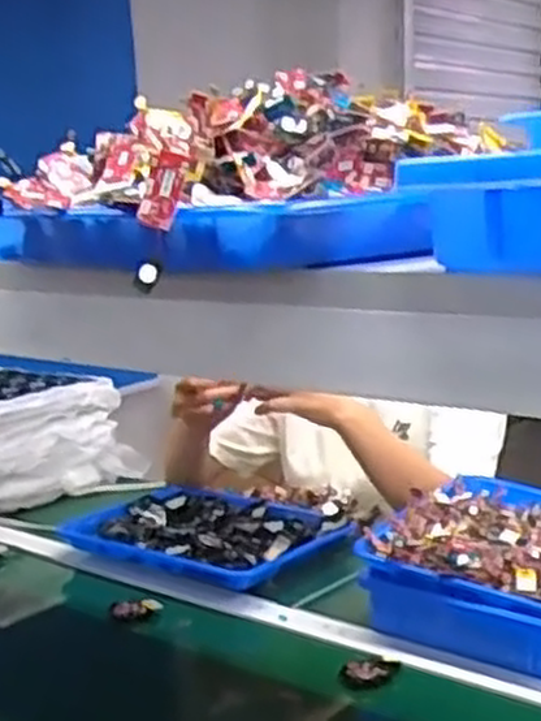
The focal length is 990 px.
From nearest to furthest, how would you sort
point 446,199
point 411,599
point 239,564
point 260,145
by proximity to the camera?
1. point 446,199
2. point 260,145
3. point 411,599
4. point 239,564

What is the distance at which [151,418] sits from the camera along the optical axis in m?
1.549

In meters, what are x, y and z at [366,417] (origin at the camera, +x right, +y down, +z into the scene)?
(0.110, 0.067, 1.132)

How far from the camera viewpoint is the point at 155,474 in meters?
1.504

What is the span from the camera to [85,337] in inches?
22.26

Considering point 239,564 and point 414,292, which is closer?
point 414,292

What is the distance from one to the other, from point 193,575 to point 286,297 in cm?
71.3

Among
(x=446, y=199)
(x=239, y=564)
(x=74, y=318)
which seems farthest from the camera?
(x=239, y=564)

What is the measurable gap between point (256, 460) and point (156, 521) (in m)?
0.272

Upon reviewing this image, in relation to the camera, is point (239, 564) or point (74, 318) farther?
point (239, 564)

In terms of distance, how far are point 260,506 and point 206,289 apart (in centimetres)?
87.9

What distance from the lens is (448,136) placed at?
52.2cm

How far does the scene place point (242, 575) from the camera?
3.461 feet

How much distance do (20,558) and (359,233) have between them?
1.082 m

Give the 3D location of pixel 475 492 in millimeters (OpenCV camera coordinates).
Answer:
(235, 152, 1119)

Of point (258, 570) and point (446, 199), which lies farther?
point (258, 570)

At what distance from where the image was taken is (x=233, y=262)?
0.407 metres

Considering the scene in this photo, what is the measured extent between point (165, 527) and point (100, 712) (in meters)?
0.787

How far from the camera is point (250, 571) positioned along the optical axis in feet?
3.487

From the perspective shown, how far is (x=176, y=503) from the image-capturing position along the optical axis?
127.7cm

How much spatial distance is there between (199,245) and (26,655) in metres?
1.441

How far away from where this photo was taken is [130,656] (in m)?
1.795

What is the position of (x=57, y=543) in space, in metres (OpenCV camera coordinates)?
(-0.271, 0.234, 1.243)
